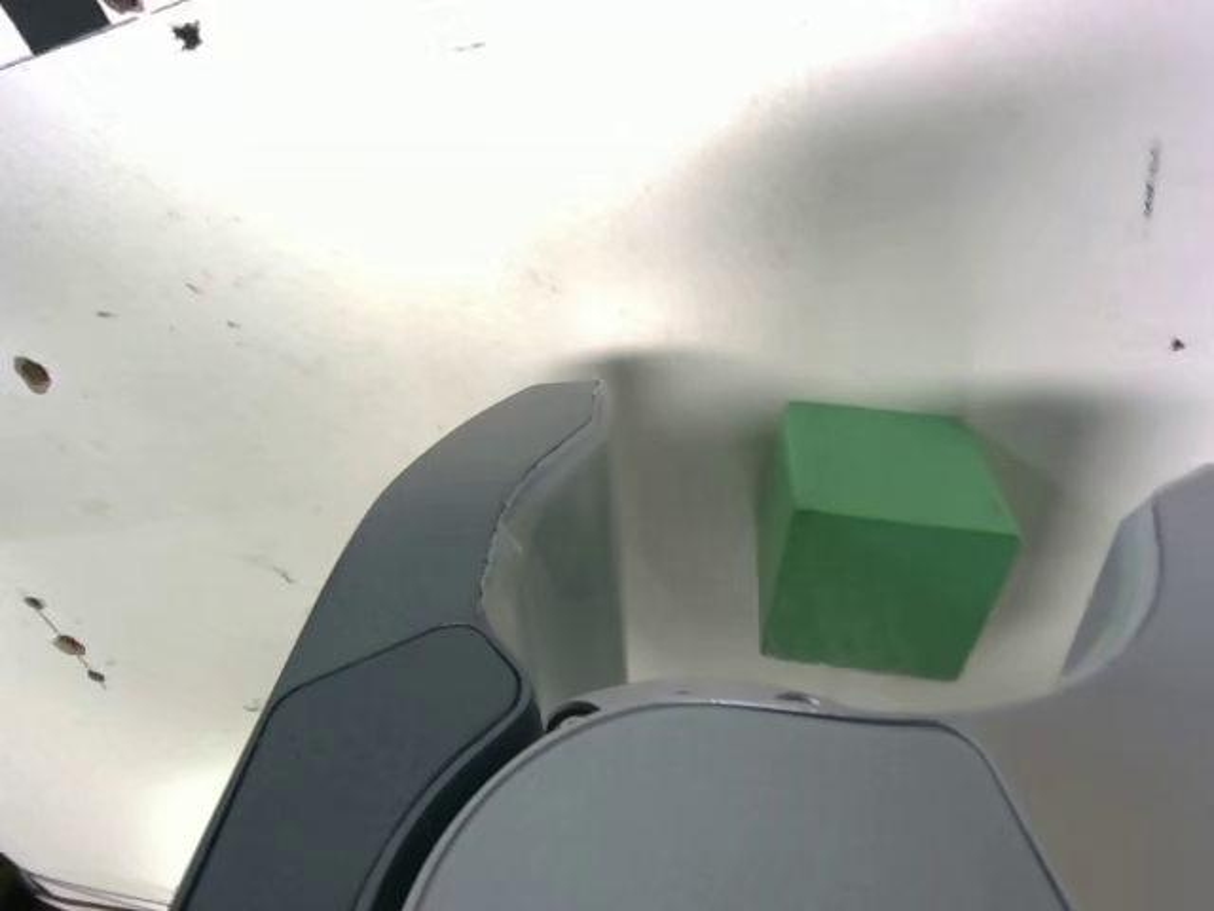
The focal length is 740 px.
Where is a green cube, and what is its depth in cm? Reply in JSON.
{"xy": [886, 526], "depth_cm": 12.6}
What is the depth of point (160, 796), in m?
0.311
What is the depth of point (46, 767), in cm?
31.3
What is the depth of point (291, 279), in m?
0.164
